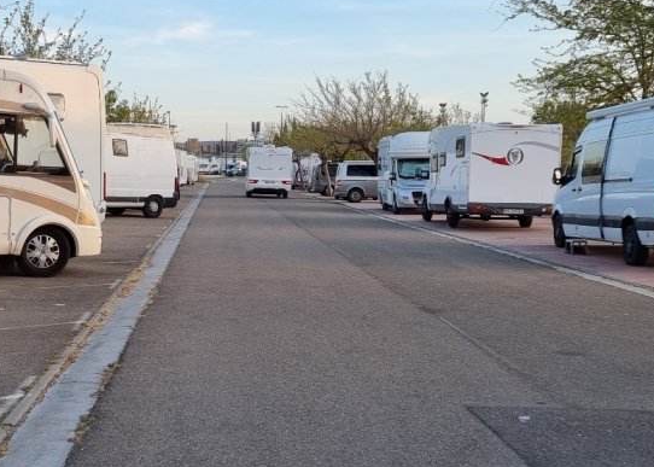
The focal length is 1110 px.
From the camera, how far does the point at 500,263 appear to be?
63.9ft

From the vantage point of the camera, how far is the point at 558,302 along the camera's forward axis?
13493 millimetres

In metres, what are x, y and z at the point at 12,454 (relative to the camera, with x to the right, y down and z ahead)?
(-1.64, 1.15, 5.73)

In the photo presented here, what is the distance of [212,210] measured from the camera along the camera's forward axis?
39858 millimetres

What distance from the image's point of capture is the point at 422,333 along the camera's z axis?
10398 millimetres

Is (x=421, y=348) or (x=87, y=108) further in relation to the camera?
(x=87, y=108)

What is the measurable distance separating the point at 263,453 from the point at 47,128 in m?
9.79

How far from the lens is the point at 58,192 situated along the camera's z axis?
48.8 ft

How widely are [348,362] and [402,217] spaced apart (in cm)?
2977

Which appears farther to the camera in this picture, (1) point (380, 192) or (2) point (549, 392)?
(1) point (380, 192)

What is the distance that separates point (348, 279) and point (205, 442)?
9.70 metres

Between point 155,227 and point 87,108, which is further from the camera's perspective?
point 155,227

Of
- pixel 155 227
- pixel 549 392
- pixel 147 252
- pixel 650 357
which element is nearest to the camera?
pixel 549 392

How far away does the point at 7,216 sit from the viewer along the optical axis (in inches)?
570

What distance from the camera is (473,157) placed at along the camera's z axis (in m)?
29.2

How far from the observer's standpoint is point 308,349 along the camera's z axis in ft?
30.5

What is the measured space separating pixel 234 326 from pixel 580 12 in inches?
357

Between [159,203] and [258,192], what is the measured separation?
25247 mm

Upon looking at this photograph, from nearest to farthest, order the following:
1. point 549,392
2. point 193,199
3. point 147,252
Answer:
point 549,392 → point 147,252 → point 193,199

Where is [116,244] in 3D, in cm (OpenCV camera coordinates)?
(-424, 22, 2232)

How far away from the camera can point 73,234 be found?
1509 centimetres

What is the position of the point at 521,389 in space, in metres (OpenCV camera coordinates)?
(1.36, 1.09, 7.75)

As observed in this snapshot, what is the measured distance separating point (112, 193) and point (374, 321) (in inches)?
943
